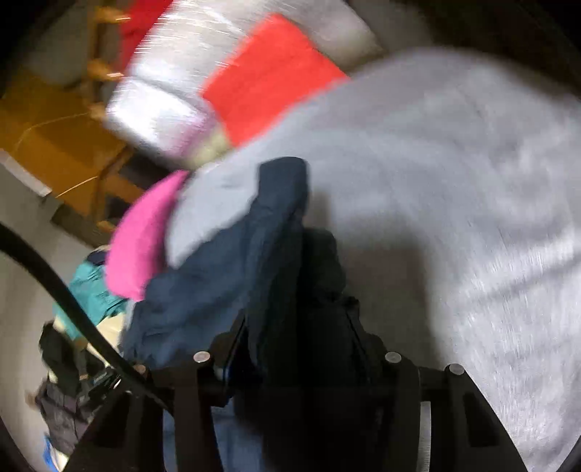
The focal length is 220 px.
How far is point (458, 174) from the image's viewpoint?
13.9 cm

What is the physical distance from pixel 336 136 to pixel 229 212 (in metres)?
0.254

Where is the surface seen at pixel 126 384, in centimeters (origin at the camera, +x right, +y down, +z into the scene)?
(-6.4, 4.9, 5.6)

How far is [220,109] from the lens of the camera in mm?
591

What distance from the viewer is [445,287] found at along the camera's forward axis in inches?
4.81

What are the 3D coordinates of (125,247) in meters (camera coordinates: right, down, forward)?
(-0.484, -0.026, 0.510)

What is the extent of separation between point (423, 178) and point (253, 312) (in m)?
0.173

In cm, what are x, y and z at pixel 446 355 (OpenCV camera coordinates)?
(9.3, 6.1, 10.4)

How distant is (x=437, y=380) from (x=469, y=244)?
10.2cm

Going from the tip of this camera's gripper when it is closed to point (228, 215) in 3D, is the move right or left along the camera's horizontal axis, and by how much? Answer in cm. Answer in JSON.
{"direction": "left", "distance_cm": 13.1}

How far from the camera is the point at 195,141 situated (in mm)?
795

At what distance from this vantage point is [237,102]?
0.547 meters

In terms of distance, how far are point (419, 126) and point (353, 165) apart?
9.1cm

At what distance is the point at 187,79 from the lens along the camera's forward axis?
550 mm

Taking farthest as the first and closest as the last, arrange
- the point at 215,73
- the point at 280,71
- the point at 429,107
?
the point at 215,73 → the point at 280,71 → the point at 429,107

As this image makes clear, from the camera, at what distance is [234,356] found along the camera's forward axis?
0.263 ft

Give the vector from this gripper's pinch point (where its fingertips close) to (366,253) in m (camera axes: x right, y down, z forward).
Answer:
(0.058, -0.038, 0.046)

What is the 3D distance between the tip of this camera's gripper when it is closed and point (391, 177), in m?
0.154

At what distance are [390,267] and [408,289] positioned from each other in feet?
0.076

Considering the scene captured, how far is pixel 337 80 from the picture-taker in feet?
1.386

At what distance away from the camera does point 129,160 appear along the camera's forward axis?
0.744 metres

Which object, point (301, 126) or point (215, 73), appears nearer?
point (301, 126)

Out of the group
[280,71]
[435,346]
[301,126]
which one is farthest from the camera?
[280,71]

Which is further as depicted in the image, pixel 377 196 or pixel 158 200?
pixel 158 200

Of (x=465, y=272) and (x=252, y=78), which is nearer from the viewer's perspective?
(x=465, y=272)

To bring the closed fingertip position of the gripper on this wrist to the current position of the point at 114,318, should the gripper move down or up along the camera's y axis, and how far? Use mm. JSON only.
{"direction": "down", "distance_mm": 214}

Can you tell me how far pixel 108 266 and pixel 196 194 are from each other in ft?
1.387
